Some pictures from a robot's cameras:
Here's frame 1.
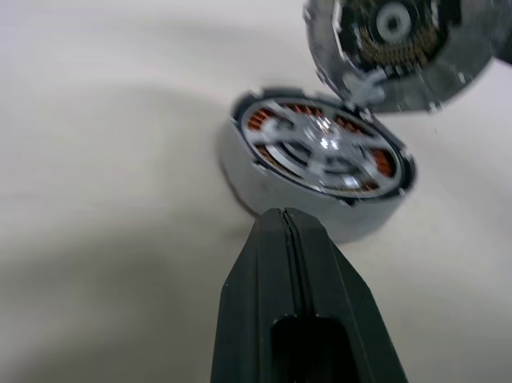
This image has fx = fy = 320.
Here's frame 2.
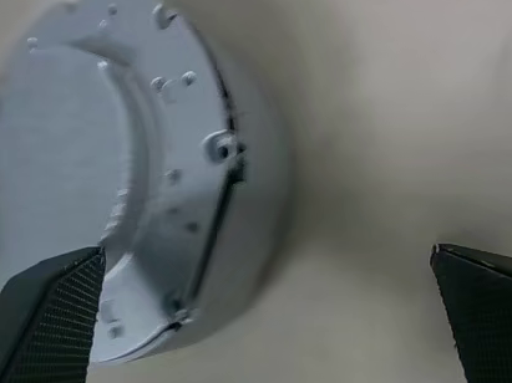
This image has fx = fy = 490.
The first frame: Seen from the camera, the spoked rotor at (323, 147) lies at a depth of 16 centimeters.
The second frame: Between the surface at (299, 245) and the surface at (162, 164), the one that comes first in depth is the surface at (162, 164).
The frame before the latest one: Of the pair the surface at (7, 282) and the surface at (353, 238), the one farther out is the surface at (353, 238).
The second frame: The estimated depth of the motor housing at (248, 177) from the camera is 11 centimeters.
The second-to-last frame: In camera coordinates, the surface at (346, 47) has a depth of 16 centimeters.
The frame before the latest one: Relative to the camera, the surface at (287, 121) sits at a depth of 17 centimeters.
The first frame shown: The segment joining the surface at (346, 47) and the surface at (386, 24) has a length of 2 centimeters.
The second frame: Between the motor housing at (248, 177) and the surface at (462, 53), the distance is 5 centimeters.
